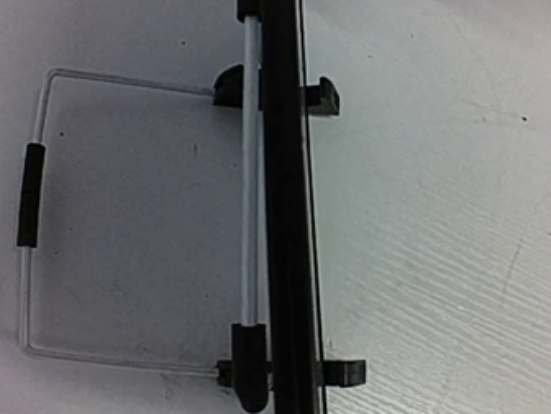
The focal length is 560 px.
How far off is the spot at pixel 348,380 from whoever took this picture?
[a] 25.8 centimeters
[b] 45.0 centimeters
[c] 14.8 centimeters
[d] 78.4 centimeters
a
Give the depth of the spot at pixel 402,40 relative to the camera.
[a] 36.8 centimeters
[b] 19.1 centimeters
a
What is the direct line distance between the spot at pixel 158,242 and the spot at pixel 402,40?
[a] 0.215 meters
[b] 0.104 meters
a
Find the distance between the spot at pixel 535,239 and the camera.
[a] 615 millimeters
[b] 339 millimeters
b
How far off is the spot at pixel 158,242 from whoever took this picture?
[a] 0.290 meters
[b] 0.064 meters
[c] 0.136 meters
a
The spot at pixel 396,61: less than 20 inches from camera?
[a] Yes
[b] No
a
